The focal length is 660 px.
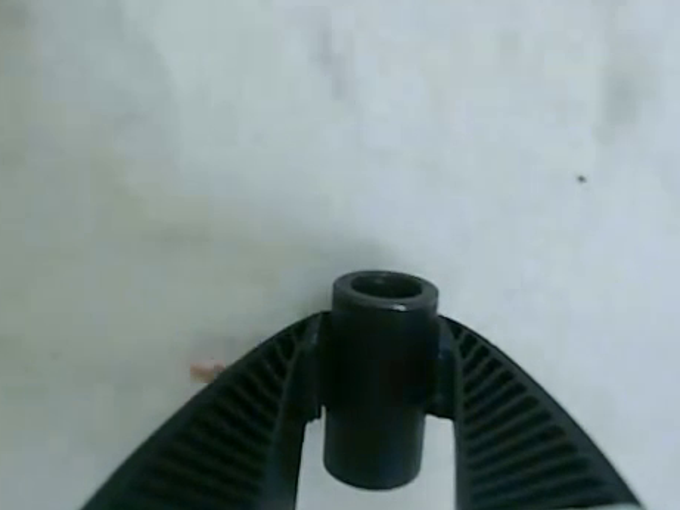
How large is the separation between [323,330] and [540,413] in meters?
0.046

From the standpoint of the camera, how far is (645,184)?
0.467 feet

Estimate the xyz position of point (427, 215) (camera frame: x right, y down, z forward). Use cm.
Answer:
(1.9, -0.9, 14.5)

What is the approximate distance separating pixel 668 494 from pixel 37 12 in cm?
17.6

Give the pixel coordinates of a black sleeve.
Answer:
(379,382)

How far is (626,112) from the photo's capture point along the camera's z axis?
139 millimetres

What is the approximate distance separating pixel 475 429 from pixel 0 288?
0.103 meters

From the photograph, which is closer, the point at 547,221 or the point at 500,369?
the point at 500,369

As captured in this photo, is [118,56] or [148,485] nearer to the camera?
[148,485]

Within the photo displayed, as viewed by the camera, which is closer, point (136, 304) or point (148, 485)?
point (148, 485)

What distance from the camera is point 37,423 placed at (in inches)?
5.89

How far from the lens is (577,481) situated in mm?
87

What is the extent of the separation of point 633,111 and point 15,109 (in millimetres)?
127

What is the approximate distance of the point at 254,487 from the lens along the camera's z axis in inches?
3.53

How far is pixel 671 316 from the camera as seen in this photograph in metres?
0.149

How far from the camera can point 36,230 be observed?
142 millimetres

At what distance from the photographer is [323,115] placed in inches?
5.54

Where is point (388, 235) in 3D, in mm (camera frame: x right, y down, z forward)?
(11, -4, 146)
